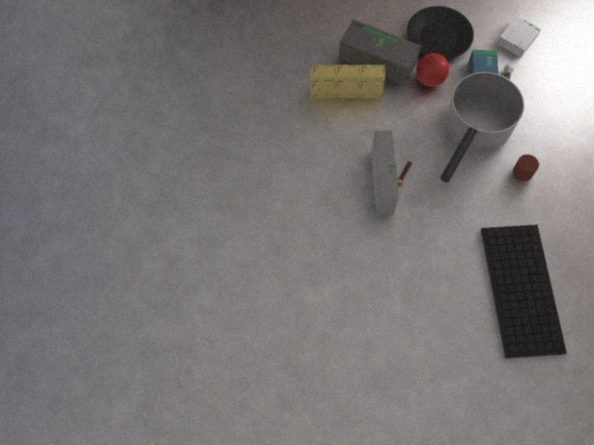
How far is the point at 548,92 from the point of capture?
175.8cm

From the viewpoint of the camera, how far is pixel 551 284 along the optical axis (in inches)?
60.93

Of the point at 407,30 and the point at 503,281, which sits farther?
the point at 407,30

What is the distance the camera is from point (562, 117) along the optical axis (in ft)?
5.668

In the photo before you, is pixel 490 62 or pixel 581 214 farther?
pixel 490 62

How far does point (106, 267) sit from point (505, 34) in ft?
3.801

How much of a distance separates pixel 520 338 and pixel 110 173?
1.009 meters

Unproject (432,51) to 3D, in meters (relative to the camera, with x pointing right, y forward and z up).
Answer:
(0.351, 1.802, 0.445)

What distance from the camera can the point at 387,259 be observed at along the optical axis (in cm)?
157.2

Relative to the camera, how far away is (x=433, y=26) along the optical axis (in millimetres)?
1839

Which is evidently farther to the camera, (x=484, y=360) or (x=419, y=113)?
(x=419, y=113)

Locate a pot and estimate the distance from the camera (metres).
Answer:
[483, 111], 1.729 metres

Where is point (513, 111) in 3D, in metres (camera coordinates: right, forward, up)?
(0.530, 1.695, 0.271)

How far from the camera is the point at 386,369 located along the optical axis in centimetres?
146.9

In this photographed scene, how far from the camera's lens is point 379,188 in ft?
5.103

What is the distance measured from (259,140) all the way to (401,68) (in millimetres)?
394

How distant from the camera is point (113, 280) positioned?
155.1 centimetres

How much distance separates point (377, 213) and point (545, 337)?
1.490 ft
